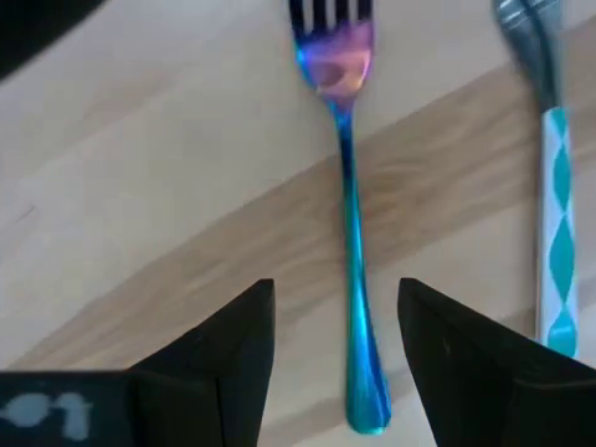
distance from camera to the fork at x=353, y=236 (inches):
5.7
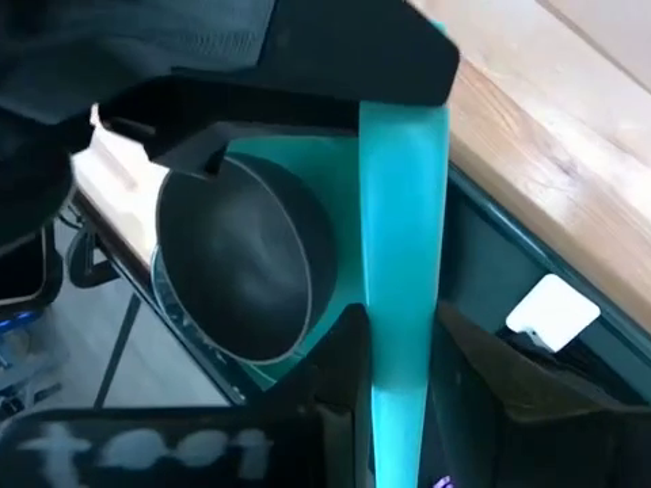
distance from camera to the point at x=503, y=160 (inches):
10.3
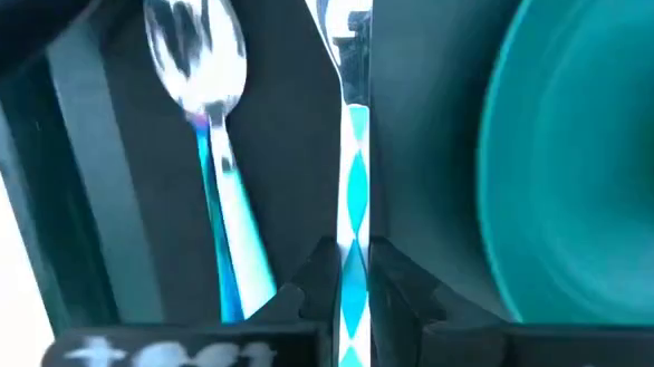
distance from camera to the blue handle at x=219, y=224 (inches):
7.0
